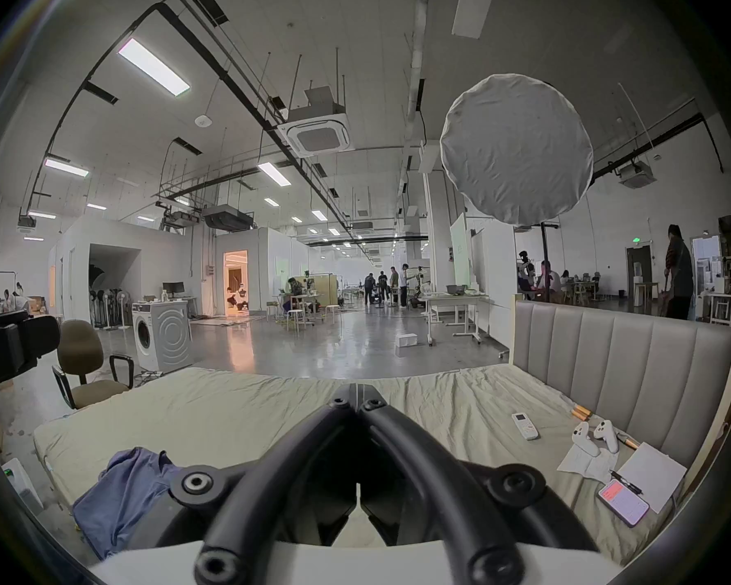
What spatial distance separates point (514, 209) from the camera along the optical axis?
1094 millimetres

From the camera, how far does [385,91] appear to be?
3.925 metres

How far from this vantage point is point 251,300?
710.3cm

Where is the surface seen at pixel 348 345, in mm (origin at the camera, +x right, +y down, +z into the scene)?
(-287, 878, 3805)

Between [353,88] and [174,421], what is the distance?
5948 mm

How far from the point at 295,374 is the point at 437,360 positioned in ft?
5.603

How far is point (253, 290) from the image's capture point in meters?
7.099

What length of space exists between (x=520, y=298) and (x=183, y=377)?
1.935 m

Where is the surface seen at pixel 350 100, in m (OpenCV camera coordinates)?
(-0.311, -4.465, 4.186)

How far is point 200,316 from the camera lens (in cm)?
638.4

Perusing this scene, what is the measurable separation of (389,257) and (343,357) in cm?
556.6

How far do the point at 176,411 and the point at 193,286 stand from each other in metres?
7.715

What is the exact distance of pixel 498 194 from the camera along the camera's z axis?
3.603 ft

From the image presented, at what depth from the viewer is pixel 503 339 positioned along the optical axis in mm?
2764

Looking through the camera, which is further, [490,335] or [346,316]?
[346,316]

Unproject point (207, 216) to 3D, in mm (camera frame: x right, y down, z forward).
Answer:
(-4849, -2328, 5827)

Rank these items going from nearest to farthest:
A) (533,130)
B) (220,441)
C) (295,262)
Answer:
(220,441), (533,130), (295,262)

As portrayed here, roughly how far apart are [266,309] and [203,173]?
520.5 cm

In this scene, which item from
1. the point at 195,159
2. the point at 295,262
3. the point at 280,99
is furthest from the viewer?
the point at 295,262

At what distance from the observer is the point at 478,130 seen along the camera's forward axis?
89.5 centimetres

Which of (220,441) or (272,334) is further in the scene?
(272,334)

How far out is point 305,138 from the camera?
303.4cm
